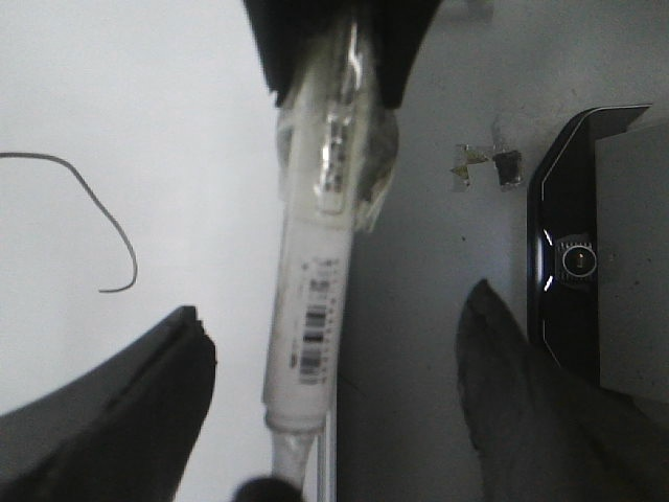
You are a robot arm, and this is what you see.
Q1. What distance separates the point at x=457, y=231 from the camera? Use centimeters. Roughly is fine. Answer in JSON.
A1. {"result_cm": 108}

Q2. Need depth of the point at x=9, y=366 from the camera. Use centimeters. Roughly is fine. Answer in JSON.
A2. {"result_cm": 27}

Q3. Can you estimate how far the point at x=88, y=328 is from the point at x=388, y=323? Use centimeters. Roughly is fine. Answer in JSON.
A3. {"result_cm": 83}

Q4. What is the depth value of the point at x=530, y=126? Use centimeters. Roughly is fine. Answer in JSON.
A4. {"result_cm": 112}

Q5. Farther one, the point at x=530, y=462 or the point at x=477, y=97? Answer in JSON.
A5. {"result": "point at x=477, y=97"}

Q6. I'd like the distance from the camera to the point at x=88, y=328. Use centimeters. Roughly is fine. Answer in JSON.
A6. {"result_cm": 30}

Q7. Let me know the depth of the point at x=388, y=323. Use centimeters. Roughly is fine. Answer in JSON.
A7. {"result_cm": 108}

